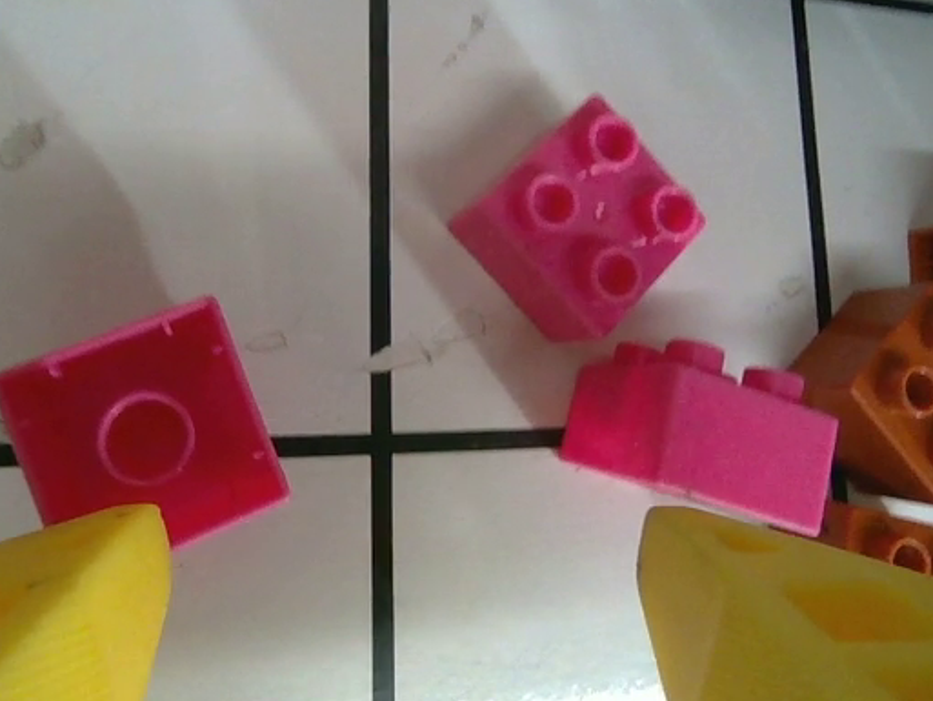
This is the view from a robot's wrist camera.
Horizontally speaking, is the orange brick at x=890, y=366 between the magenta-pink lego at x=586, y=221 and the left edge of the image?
no
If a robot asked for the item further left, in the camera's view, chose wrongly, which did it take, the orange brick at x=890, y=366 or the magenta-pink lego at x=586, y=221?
the orange brick
